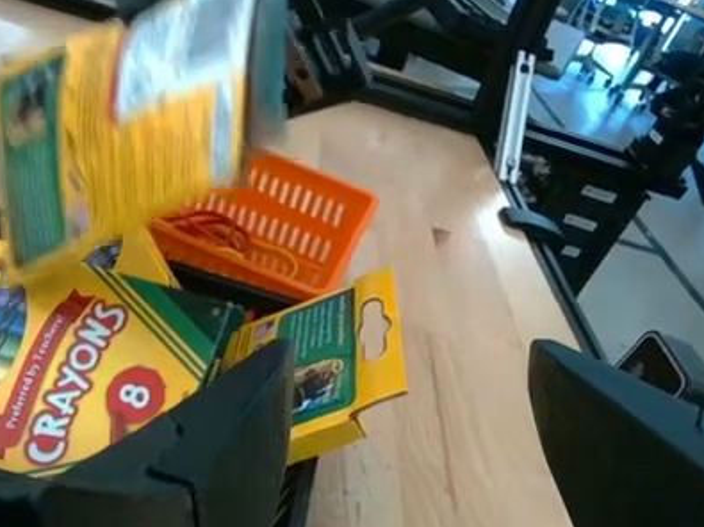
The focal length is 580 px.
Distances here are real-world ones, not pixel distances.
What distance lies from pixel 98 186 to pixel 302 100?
0.136m

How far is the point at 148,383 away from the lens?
0.572 feet

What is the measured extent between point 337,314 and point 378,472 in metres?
0.088

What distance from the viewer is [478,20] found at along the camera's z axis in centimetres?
78.4

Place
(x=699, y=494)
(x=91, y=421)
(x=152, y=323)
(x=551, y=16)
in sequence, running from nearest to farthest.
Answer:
(x=699, y=494), (x=91, y=421), (x=152, y=323), (x=551, y=16)

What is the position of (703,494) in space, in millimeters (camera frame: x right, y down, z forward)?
(37, 24, 61)

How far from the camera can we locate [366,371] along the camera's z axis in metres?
0.180

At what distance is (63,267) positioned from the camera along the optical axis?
0.195 metres

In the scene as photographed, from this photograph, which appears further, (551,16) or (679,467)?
(551,16)

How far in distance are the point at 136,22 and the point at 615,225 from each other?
0.693 meters

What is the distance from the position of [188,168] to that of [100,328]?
0.064m

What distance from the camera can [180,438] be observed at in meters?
0.068

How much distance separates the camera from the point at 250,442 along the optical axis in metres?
0.077

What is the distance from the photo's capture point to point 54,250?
175 millimetres

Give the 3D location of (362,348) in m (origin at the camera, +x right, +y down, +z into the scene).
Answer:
(0.004, 0.028, 0.193)

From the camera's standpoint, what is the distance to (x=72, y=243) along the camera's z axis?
6.80 inches

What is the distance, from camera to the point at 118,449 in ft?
0.216

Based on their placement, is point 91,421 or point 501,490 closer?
point 91,421

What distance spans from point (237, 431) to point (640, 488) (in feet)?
0.167

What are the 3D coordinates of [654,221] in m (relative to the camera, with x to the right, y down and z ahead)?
(1.677, -0.232, 3.168)

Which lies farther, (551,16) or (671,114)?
(671,114)

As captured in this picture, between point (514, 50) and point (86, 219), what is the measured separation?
0.574 meters

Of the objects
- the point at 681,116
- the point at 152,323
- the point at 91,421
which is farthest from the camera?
the point at 681,116
